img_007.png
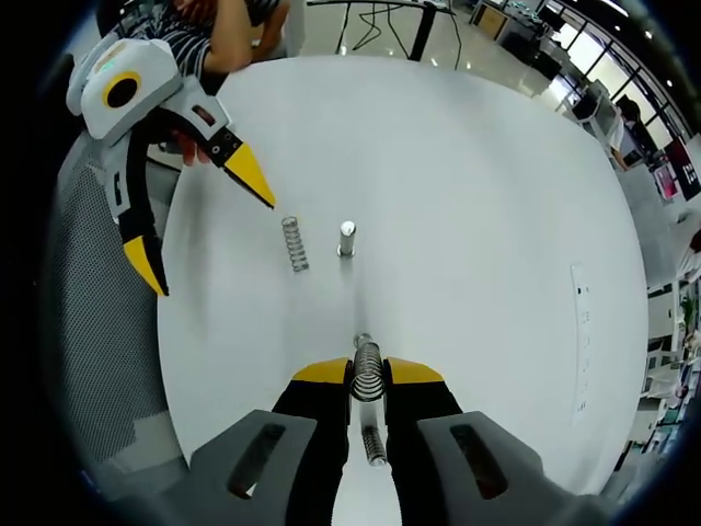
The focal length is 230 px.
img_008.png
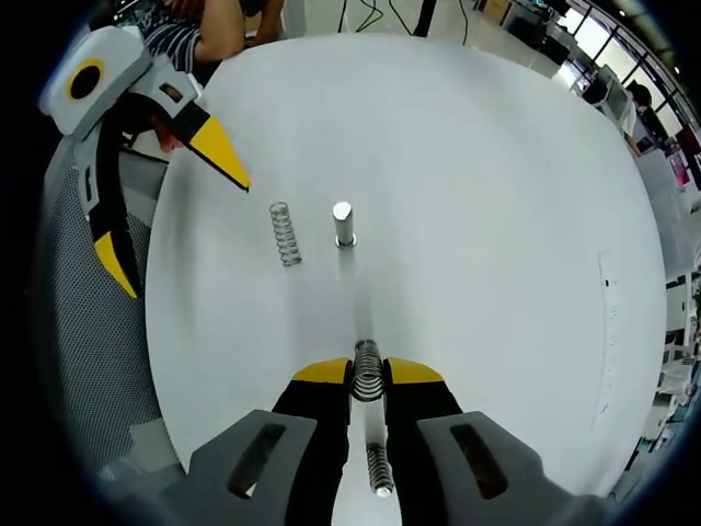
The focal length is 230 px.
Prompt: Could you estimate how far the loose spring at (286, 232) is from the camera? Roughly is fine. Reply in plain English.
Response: The loose spring at (286, 232) lies at roughly 183 millimeters from the camera.

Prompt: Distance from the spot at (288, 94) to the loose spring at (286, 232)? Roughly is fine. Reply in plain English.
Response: Taking depth into account, the loose spring at (286, 232) and the spot at (288, 94) are 187 millimeters apart.

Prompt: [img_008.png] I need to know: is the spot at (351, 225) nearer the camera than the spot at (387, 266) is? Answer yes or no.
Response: Yes.

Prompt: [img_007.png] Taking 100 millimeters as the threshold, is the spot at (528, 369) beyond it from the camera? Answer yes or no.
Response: Yes.

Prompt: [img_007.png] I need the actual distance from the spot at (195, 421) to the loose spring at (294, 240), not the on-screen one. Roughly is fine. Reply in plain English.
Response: Between the spot at (195, 421) and the loose spring at (294, 240), the distance is 232 millimeters.

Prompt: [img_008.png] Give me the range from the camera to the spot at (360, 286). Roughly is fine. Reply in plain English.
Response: The distance between the lens and the spot at (360, 286) is 175 millimeters.

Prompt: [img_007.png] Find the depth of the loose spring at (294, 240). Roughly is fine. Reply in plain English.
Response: Measured from the camera, the loose spring at (294, 240) is 218 millimeters away.

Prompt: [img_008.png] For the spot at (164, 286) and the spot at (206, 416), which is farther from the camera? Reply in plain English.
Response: Out of the spot at (164, 286) and the spot at (206, 416), the one further from the camera is the spot at (164, 286).

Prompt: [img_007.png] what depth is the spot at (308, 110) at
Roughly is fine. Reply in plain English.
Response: Relative to the camera, the spot at (308, 110) sits at a depth of 269 millimeters.

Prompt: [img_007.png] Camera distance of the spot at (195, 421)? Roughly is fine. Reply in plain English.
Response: The camera depth at the spot at (195, 421) is 156 millimeters.

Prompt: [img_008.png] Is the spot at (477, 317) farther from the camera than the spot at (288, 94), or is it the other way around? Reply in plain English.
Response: Seen from the camera, of the spot at (477, 317) and the spot at (288, 94) the further one is the spot at (288, 94).

